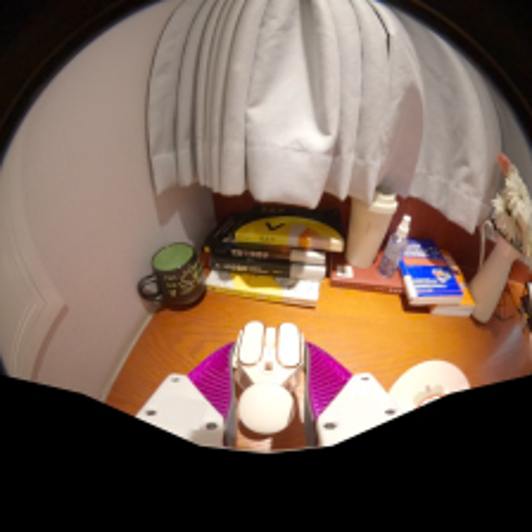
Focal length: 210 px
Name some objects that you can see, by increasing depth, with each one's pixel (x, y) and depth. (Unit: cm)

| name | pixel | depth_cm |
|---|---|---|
| black mug | [176, 267] | 30.7 |
| blue book | [428, 276] | 33.5 |
| clear spray bottle | [395, 245] | 33.5 |
| white tumbler | [366, 229] | 34.8 |
| yellow book | [267, 288] | 37.1 |
| black book | [267, 267] | 37.8 |

